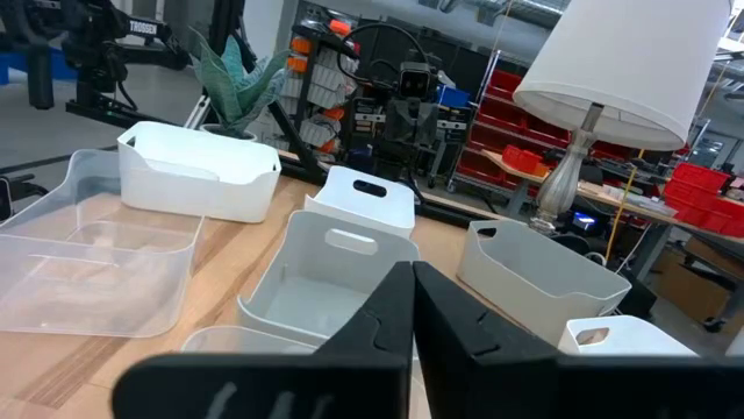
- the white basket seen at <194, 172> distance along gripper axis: 356mm
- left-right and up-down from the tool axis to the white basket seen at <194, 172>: Left: 234mm / down: 63mm
